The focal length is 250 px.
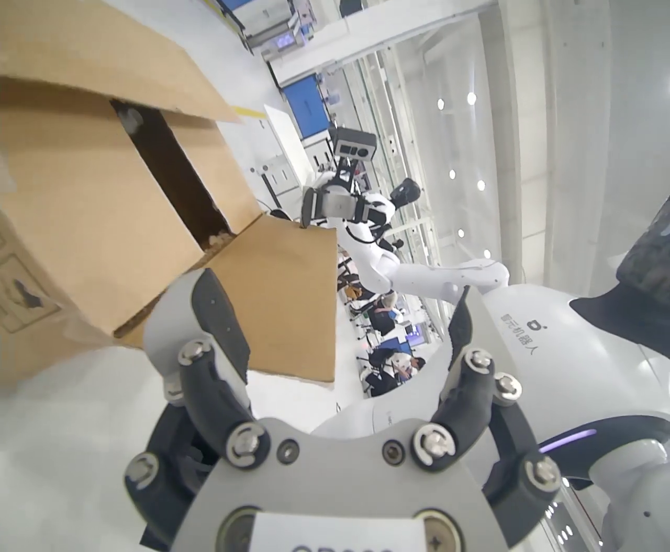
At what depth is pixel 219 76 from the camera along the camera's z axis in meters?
2.757

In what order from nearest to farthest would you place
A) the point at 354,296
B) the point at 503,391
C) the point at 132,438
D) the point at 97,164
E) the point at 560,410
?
the point at 503,391
the point at 97,164
the point at 132,438
the point at 560,410
the point at 354,296

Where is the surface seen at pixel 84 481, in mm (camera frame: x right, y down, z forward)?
(-212, 169, 181)

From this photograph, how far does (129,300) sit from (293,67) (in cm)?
659.6

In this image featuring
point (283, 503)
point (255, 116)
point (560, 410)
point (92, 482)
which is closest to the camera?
point (283, 503)

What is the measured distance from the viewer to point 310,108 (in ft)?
19.707

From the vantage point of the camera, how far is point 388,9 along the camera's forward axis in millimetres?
4117

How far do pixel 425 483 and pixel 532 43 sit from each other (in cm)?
570.5

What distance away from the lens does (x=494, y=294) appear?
0.471 meters

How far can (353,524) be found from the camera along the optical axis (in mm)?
43

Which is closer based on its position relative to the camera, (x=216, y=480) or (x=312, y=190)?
(x=216, y=480)

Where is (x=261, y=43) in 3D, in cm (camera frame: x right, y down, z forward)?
(-149.5, -431.0, 440.1)

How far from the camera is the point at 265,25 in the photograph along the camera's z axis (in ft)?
13.674

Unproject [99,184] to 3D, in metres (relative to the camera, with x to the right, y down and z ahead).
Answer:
(-0.138, -0.051, 0.134)

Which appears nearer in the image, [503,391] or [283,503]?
[283,503]

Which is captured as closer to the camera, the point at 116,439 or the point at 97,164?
the point at 97,164

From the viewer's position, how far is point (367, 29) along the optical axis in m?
4.368

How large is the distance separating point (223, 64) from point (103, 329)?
162.70 inches

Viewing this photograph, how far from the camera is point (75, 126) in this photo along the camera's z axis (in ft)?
0.413

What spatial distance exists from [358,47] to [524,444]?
632.3cm

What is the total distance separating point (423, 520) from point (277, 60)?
268.42 inches

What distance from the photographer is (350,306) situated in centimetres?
482.0

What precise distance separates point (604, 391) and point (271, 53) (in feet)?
22.226
